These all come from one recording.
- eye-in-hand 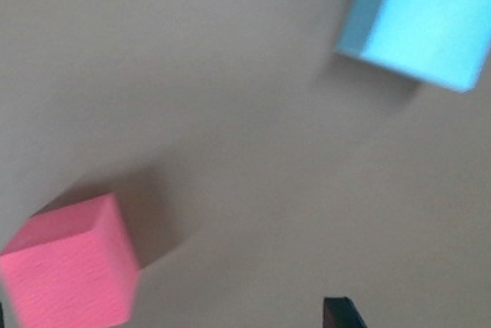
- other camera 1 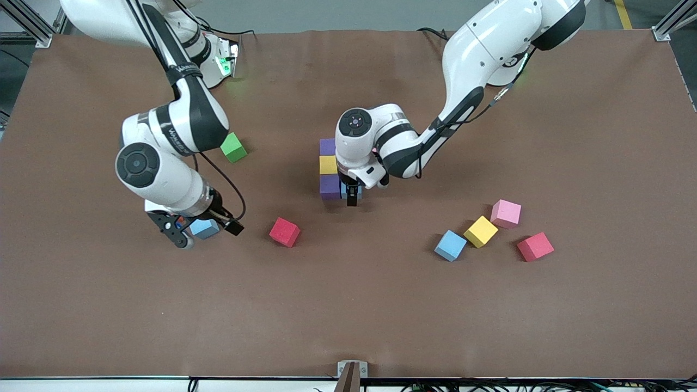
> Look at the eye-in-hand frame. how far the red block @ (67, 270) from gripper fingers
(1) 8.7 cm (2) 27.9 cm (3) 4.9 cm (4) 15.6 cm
4
